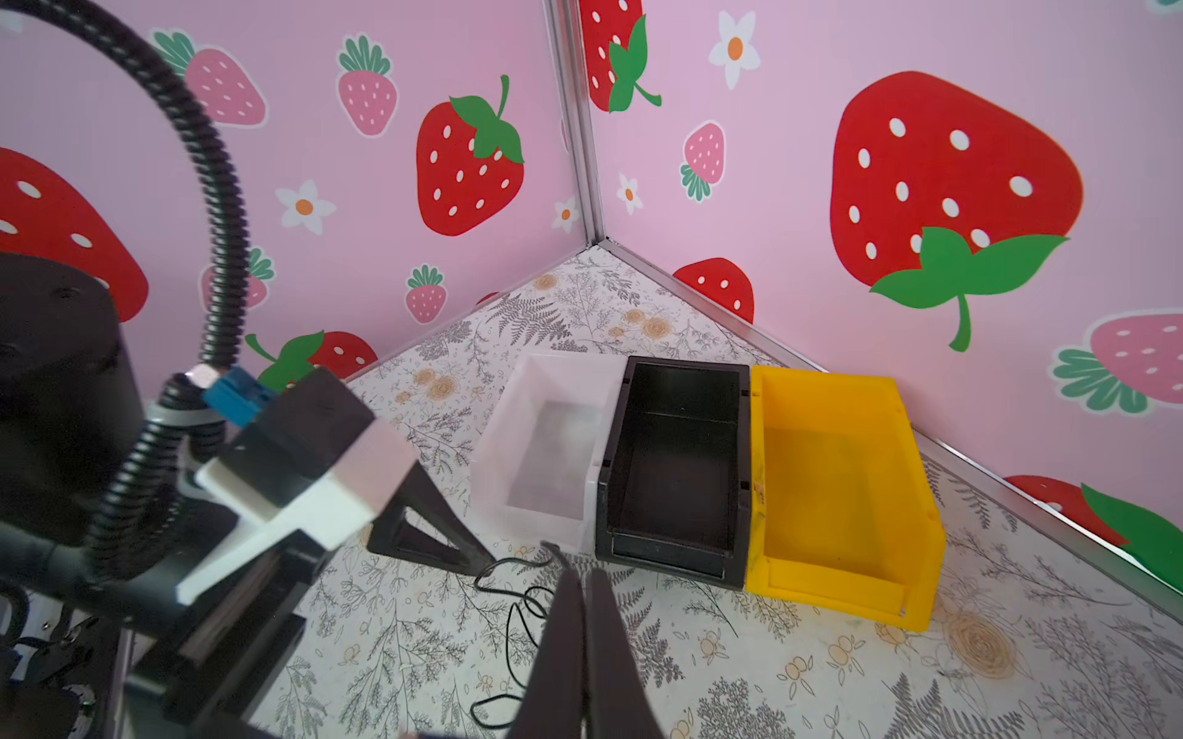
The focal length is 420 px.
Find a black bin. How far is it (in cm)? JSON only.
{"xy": [675, 473], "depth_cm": 42.4}
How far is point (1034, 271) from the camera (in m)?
0.307
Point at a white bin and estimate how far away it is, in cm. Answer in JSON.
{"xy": [540, 450], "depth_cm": 47.0}
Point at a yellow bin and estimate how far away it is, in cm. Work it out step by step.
Location: (848, 534)
Edge pixels: (844, 611), (850, 376)
Size in the image = √((850 − 844)² + (611 − 376)²) = 235 px
True size ≈ 18.2 cm
Distance = focal length × true size ÷ size in the image = 420 × 18.2 ÷ 235 = 32.5 cm
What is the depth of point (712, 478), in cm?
41.3
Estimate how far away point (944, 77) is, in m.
0.301
